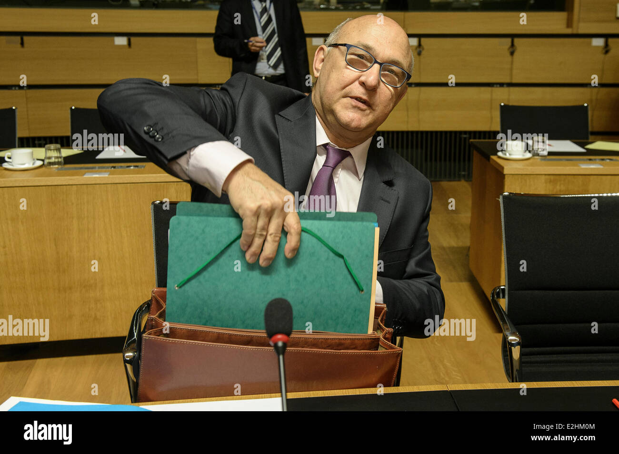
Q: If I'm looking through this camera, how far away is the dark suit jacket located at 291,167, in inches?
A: 63.4 inches
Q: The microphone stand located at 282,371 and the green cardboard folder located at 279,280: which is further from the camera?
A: The green cardboard folder
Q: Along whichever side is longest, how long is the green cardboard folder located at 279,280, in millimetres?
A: 290 millimetres
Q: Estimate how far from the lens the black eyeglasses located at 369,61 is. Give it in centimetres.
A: 154.6 centimetres
